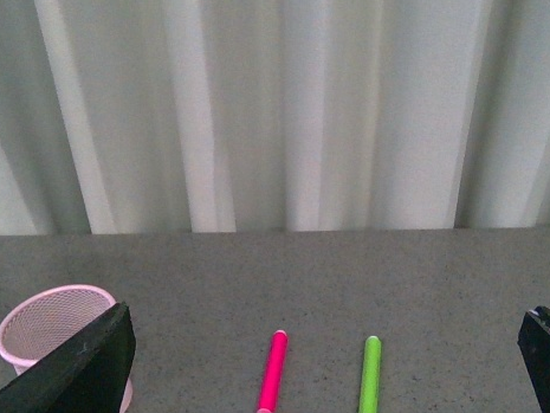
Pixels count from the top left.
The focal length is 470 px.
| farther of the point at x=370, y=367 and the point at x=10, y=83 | point at x=10, y=83 |
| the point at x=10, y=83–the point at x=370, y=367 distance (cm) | 55.5 |
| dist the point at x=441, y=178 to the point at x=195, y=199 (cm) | 34.0 |
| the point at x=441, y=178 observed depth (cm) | 63.7 |
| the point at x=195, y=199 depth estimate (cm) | 66.4 |
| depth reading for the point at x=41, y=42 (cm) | 58.9 |
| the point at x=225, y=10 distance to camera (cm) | 54.6 |
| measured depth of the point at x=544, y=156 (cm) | 61.2 |
